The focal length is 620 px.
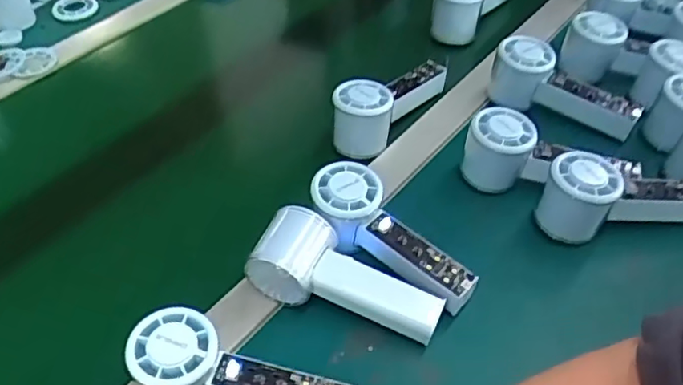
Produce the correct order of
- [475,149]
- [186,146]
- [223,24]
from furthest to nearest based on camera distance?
1. [223,24]
2. [186,146]
3. [475,149]

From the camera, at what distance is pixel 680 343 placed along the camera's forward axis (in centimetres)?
31.5

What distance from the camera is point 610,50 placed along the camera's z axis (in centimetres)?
67.6

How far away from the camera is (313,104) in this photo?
104.2 cm

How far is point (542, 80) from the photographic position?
63.5cm

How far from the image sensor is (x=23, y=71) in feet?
2.39

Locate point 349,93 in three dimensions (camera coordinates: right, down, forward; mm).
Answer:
(7, -95, 591)

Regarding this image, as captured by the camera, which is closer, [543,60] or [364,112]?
[364,112]

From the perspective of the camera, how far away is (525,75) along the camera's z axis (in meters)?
0.64

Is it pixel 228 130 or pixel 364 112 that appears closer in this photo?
pixel 364 112

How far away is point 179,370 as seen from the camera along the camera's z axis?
0.39 m

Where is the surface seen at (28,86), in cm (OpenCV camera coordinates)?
(-37.1, -12.6, 73.1)

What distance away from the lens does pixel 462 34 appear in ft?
2.51

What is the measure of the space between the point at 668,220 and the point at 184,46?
99.2 centimetres

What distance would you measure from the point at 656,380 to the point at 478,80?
466mm

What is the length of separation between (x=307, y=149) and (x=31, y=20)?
19.68 inches

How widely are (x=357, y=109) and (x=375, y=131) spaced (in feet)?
0.10

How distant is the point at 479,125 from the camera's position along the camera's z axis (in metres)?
0.56

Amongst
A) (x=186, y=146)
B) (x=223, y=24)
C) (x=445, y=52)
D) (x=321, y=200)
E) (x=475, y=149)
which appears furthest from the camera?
(x=223, y=24)

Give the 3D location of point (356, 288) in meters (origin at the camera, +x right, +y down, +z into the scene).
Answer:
(0.011, 0.073, 0.473)

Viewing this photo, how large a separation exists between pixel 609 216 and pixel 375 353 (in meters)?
0.23

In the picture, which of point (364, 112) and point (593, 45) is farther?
point (593, 45)

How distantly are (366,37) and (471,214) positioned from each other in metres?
0.48
